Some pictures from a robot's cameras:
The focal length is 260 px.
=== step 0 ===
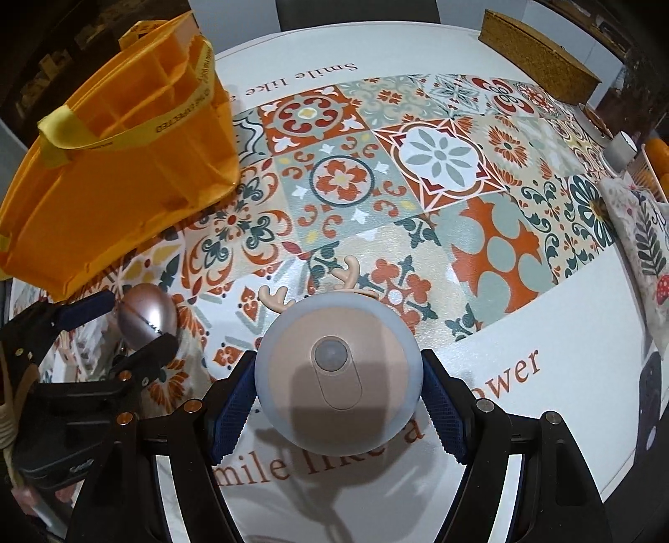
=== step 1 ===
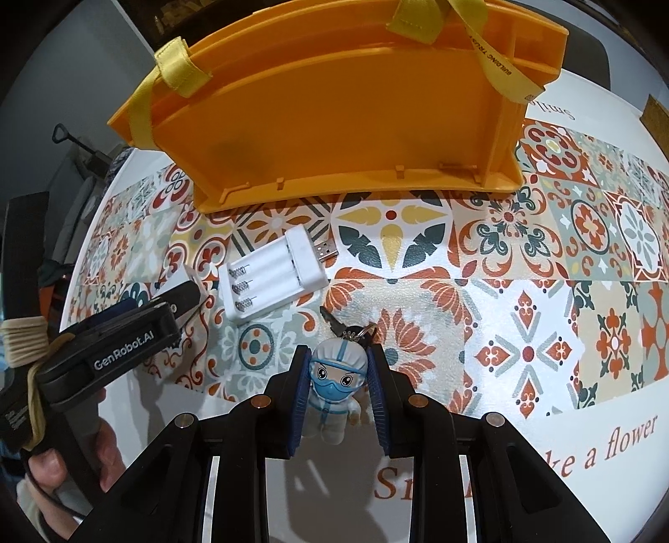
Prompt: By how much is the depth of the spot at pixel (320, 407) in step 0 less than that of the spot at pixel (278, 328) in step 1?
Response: 3.4 inches.

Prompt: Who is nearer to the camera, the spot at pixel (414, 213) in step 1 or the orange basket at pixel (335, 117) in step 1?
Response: The orange basket at pixel (335, 117) in step 1.

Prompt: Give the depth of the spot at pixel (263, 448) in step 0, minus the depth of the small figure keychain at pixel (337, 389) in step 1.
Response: 1.7 inches.

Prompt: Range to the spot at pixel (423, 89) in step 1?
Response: 3.9 inches.

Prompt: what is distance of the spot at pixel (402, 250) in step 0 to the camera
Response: 6.8 inches.

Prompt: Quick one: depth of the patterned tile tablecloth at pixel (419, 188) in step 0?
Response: 7.3 inches.

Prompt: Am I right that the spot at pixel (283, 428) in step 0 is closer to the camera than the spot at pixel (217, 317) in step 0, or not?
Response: Yes.

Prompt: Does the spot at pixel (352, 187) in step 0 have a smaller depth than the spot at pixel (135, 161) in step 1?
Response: Yes.

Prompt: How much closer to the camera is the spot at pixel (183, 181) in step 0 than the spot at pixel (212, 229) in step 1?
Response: 2.8 inches.

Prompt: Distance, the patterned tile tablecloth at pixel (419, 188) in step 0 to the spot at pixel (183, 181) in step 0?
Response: 7.1 inches.

